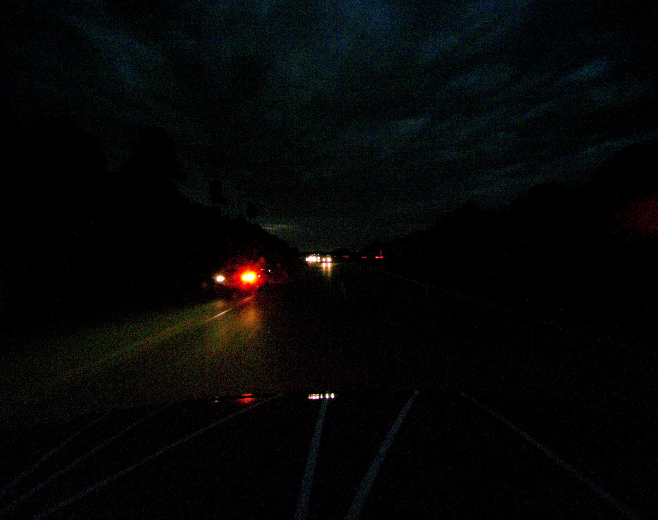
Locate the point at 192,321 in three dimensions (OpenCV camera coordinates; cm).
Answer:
(-370, 168, 721)

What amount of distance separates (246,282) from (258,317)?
4.70 meters

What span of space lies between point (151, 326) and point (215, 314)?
5.56 ft

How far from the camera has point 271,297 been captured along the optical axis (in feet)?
36.5

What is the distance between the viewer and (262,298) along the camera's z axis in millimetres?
10858

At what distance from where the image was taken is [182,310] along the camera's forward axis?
881cm

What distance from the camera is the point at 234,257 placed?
6139 centimetres

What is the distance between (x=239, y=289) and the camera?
11.8m

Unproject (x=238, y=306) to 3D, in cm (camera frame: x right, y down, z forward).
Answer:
(-318, 163, 940)

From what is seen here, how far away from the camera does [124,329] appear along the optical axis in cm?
664

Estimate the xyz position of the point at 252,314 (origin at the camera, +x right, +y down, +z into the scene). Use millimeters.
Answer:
(-2292, 1631, 7945)

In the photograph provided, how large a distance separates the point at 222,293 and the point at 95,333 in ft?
19.9

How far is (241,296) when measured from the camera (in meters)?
11.9

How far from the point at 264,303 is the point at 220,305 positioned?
1.63m

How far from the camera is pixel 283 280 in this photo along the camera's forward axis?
1867cm

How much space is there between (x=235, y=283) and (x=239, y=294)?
770 mm

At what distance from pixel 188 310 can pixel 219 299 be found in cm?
222

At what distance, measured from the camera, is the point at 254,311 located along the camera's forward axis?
839cm
